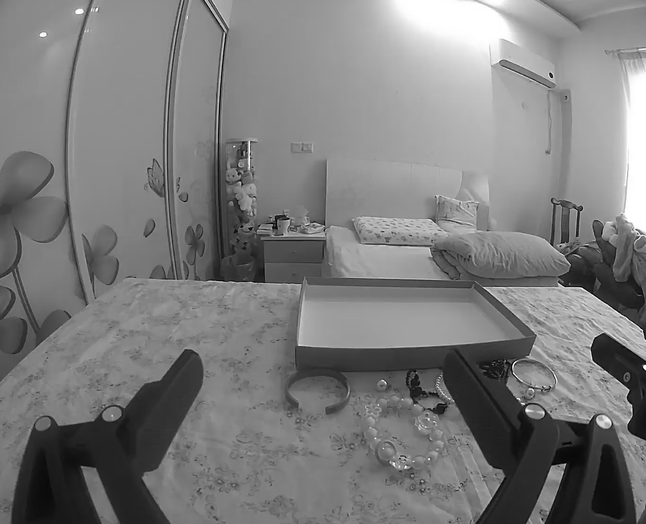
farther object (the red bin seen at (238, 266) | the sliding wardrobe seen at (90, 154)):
The red bin
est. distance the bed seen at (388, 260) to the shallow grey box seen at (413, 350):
4.5 feet
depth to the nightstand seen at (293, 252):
6.9 feet
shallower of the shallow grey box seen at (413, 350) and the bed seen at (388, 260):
The shallow grey box
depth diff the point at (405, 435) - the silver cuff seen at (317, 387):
-0.2 feet
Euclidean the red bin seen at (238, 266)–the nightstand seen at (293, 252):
1.3 feet
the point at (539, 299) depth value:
1.7 feet
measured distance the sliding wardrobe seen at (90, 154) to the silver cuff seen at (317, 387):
3.5 feet
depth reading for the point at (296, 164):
7.4 feet
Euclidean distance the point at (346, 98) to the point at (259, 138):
2.6 feet
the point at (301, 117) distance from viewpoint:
7.0 feet
